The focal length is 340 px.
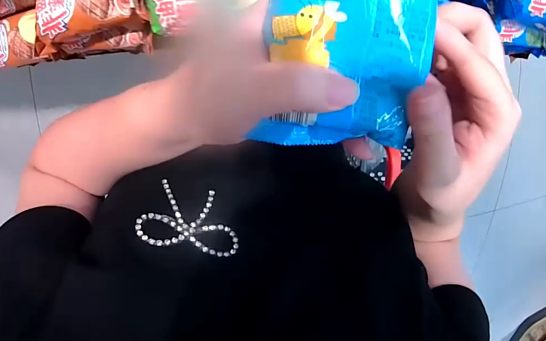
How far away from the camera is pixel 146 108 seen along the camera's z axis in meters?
0.166

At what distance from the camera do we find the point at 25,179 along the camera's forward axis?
23.7 cm

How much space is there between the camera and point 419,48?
118mm

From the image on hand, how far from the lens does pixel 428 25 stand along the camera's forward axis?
11.4 centimetres

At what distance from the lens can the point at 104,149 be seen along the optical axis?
0.635 ft

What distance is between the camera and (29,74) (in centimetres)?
112.5

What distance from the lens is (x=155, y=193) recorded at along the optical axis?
0.205 metres

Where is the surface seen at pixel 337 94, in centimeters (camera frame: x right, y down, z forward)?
(2.4, -2.7, 12.1)

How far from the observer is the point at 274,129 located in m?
0.150

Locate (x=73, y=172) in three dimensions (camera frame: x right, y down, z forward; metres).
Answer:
(-0.147, 0.005, 0.221)

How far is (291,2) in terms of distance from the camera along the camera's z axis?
10.8 cm
